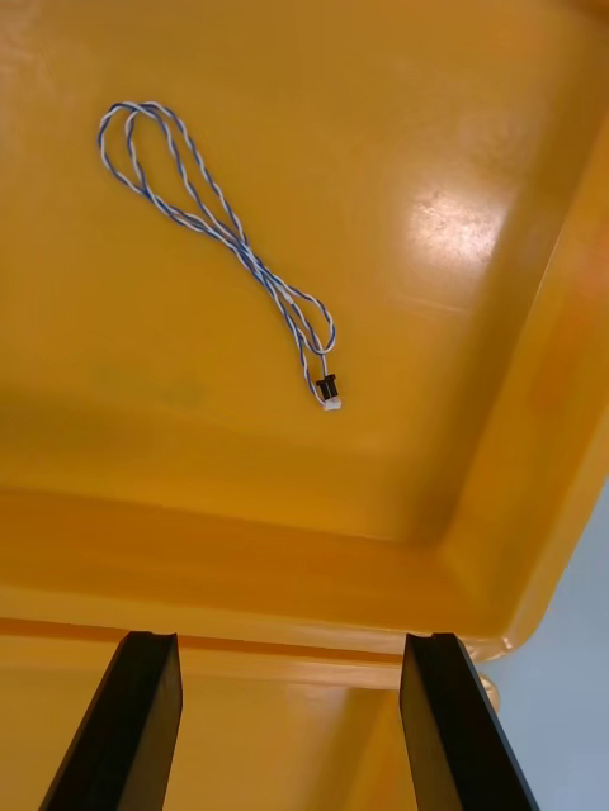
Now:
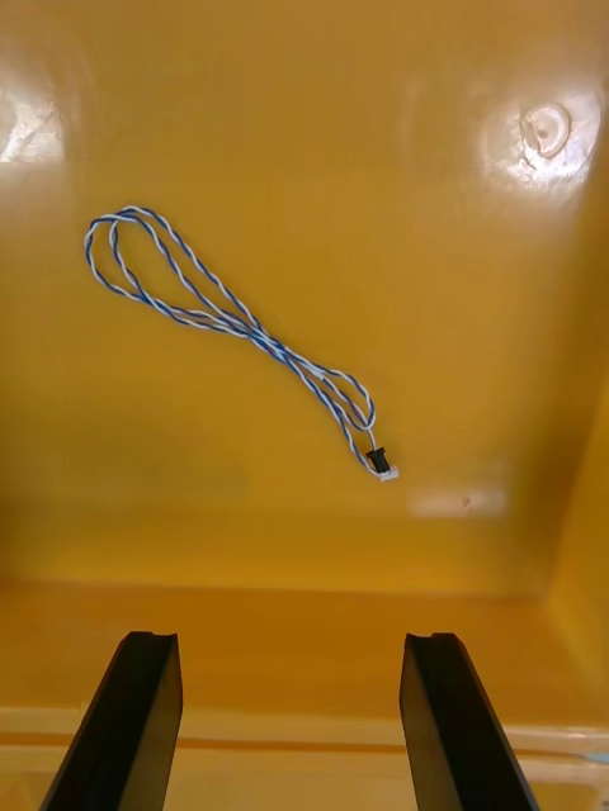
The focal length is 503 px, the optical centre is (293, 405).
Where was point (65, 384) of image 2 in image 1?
[44, 261]
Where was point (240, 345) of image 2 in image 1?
[225, 256]
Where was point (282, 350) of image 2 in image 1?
[262, 268]
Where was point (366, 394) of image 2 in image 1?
[330, 320]
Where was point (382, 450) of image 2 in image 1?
[332, 377]
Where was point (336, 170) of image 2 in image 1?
[340, 120]
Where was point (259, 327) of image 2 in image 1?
[246, 243]
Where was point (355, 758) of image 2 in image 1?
[273, 656]
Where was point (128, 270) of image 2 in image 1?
[137, 162]
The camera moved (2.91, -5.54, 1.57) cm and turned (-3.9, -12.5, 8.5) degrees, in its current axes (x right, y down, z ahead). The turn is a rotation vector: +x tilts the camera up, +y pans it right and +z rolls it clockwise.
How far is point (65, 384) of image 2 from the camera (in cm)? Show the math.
Same point in image 1: (44, 261)
Lens distortion: small
Without the rotation = (44, 261) rotated by (3.9, 12.5, -8.5) degrees = (146, 265)
Parallax in y = 265 - 384 = -119 px
Pixels from centre = 265 - 405 = -140 px
Depth = (focal length * move down - pixels from centre * move ahead) / parallax = (503 * (-5.54) - (-140) * 1.57) / (-119) = (-2786.62 - (-219.8)) / (-119) = -2566.82 / (-119) = 21.6 cm
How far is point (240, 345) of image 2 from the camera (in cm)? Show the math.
Same point in image 1: (225, 256)
Lens distortion: small
Without the rotation = (225, 256) rotated by (3.9, 12.5, -8.5) degrees = (310, 223)
Parallax in y = 223 - 345 = -122 px
Pixels from centre = 223 - 405 = -182 px
Depth = (focal length * move down - pixels from centre * move ahead) / parallax = (503 * (-5.54) - (-182) * 1.57) / (-122) = (-2786.62 - (-285.74)) / (-122) = -2500.88 / (-122) = 20.5 cm
